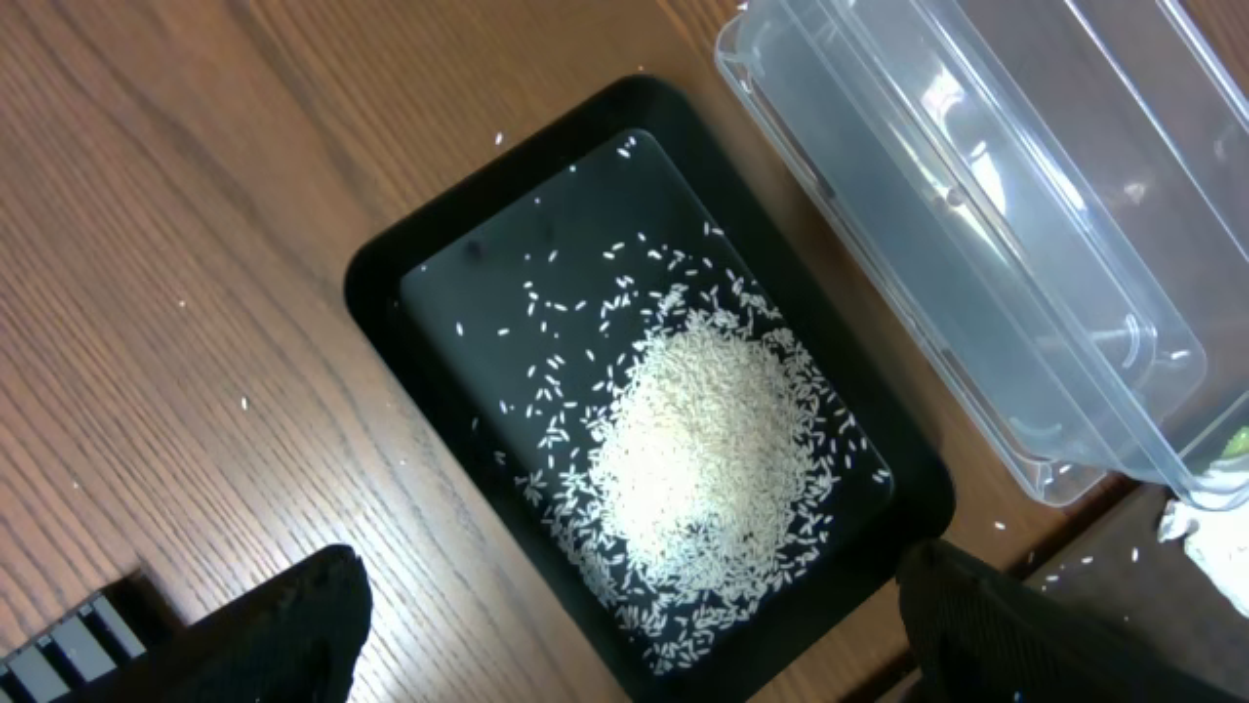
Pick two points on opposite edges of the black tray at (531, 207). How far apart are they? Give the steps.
Real size ≈ 29.1 cm
Edge pixels: (488, 165), (822, 633)
Size in the image = sqrt((822 - 488)^2 + (633 - 165)^2) = 575 px
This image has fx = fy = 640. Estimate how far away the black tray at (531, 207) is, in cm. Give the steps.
Distance = focal length * real size / size in the image = 640 * 29.1 / 575 = 32.4 cm
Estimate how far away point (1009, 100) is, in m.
0.364
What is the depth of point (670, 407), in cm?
33.2
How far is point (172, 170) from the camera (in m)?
0.313
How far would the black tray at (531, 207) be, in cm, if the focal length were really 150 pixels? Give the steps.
Distance = focal length * real size / size in the image = 150 * 29.1 / 575 = 7.6 cm
